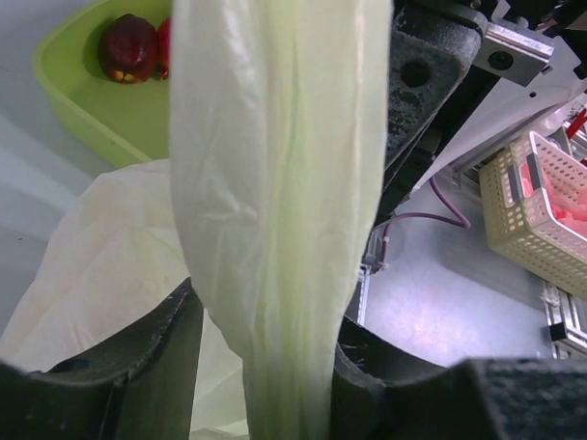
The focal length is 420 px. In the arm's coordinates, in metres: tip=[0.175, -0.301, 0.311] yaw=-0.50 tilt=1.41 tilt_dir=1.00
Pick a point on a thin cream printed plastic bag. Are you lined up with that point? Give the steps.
Thin cream printed plastic bag: pixel (277, 132)
Where the gripper would land, going straight down: (243, 285)
Error right in the picture ≈ -0.021 m, ignoring height (the point only appears right of the landing spot because of the viewpoint)
Error up in the picture ≈ 0.005 m
Picture right, in the arm's axes = (cos(yaw), sin(yaw)) = (cos(-0.50), sin(-0.50)) = (0.878, -0.479)
Picture up, in the arm's axes = (-sin(yaw), cos(yaw)) = (0.479, 0.878)
Move = error right × picture right + error up × picture up = -0.021 × (0.878, -0.479) + 0.005 × (0.479, 0.878) = (-0.016, 0.014) m
New position = tip + move = (0.175, -0.301) + (-0.016, 0.014) = (0.159, -0.287) m
Distance to move = √((-0.016)² + 0.014²) = 0.021 m
Lined up (within 0.02 m)? 0.021 ≥ 0.02, so no
